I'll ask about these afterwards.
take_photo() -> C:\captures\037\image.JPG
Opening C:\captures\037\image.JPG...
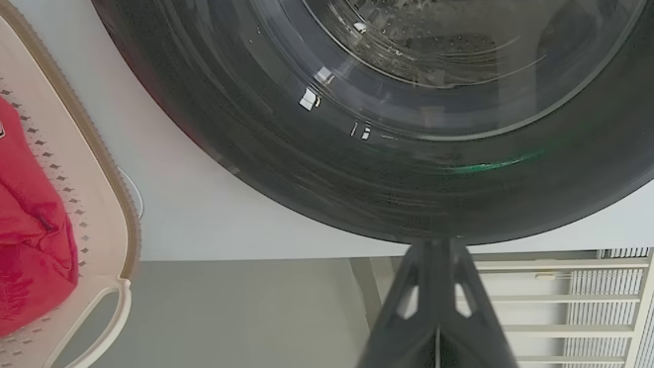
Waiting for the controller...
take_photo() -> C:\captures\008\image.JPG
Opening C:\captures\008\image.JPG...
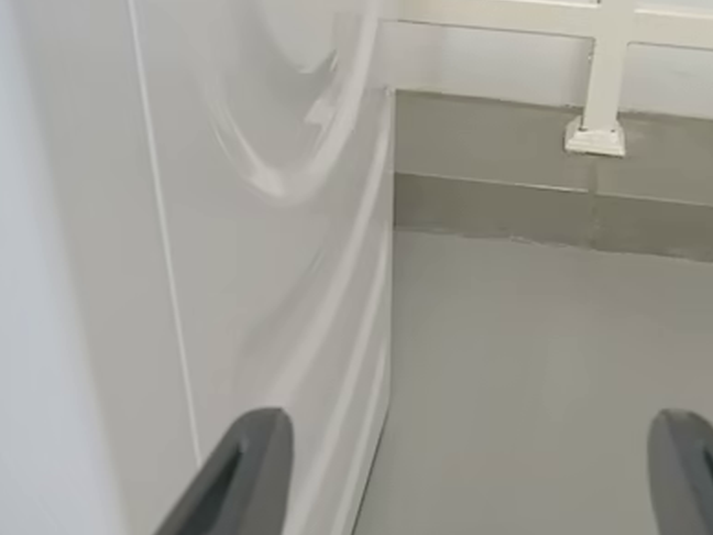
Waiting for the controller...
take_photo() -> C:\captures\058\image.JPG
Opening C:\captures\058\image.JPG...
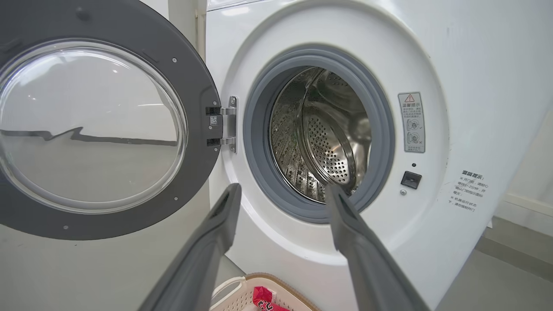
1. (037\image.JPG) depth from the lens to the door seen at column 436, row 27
39.6 centimeters.
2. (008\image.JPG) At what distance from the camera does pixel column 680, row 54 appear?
106.0 centimeters.
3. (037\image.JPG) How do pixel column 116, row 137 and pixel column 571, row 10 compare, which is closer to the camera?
Pixel column 571, row 10.
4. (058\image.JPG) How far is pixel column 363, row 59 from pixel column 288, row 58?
13.9 centimeters.
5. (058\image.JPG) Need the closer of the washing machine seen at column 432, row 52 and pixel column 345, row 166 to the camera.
The washing machine seen at column 432, row 52.
